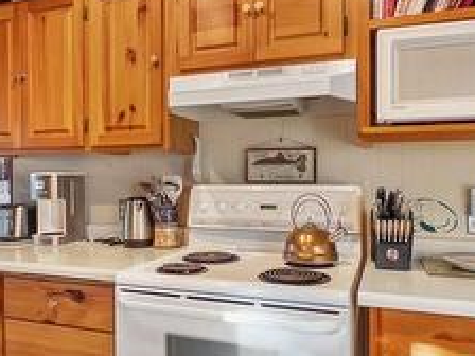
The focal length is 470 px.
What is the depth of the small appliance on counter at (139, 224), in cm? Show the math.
Endpoints: (136, 196), (136, 247)
Physical size ≈ 24.6 cm
Size in pixels = 247 - 196 = 51 px
Distance = focal length · physical size / size in pixels = 470 · 24.6 / 51 = 226.7 cm
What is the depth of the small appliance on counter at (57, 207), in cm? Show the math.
Endpoints: (58, 172), (58, 241)
Physical size ≈ 36.1 cm
Size in pixels = 241 - 172 = 69 px
Distance = focal length · physical size / size in pixels = 470 · 36.1 / 69 = 245.9 cm
